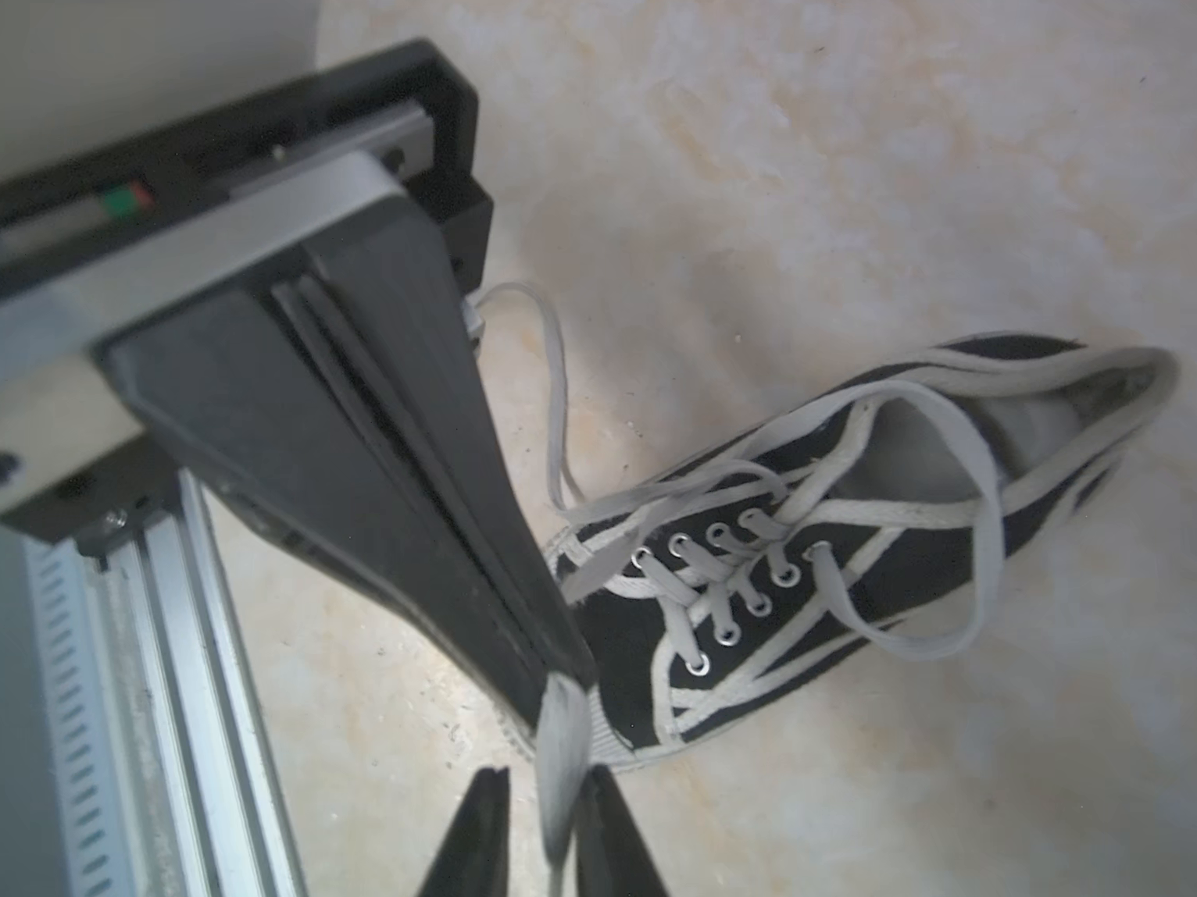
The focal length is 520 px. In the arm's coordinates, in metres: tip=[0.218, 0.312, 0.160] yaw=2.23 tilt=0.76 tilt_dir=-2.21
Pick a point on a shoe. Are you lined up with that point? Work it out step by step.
Shoe: pixel (734, 574)
Where the gripper would land, going straight down: (547, 775)
Offset right in the image ≈ 0.043 m
Offset up in the image ≈ 0.040 m
Image right, in the arm's axes = (cos(yaw), sin(yaw)) = (cos(2.23), sin(2.23)) = (-0.612, 0.790)
Image up, in the arm's axes = (-sin(yaw), cos(yaw)) = (-0.790, -0.612)
Move = offset right · image right + offset up · image up = 0.043 · (-0.612, 0.790) + 0.040 · (-0.790, -0.612) = (-0.058, 0.009) m
Target = tip + move = (0.218, 0.312) + (-0.058, 0.009) = (0.160, 0.321) m
Distance to move = √((-0.058)² + 0.009²) = 0.059 m
Lined up (within 0.02 m)? 0.059 ≥ 0.02, so no
